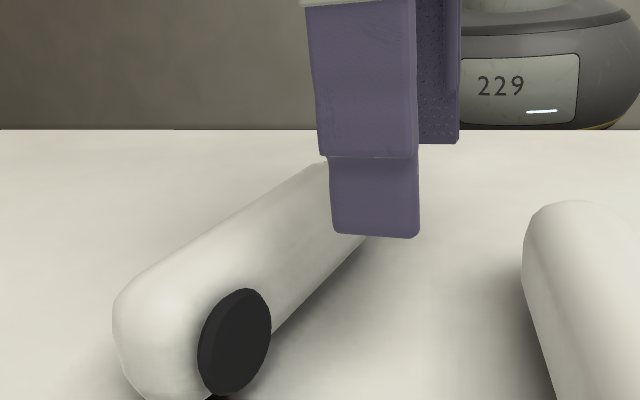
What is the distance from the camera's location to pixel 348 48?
0.483 ft

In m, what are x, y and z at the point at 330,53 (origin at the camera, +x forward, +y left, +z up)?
(0.150, -0.003, 0.042)

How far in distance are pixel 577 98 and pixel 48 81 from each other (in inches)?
171.01

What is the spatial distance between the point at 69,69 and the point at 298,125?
1.91 meters

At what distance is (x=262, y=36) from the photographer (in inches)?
132.74

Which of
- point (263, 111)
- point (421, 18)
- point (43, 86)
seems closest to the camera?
point (421, 18)

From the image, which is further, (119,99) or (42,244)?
(119,99)

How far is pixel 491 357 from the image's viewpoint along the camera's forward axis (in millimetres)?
204

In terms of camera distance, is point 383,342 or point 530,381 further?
point 383,342

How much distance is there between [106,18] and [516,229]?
13.169ft

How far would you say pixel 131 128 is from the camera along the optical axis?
403.7 centimetres

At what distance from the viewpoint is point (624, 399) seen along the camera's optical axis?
11.9 centimetres

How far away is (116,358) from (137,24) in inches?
151.75

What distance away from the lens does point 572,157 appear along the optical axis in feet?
1.31

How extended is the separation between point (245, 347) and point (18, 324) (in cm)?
14.2

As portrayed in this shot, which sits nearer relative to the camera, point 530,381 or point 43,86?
point 530,381

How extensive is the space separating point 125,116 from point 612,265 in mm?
4212

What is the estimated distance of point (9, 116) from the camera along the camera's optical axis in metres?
4.45

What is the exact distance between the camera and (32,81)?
4203mm

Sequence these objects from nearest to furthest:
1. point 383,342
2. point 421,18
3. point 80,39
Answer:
1. point 383,342
2. point 421,18
3. point 80,39

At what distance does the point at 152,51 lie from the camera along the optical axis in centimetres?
370.3

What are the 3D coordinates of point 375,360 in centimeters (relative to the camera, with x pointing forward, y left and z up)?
(20.9, -2.2, -6.4)

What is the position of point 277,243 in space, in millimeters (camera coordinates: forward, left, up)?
(215, 17, -18)
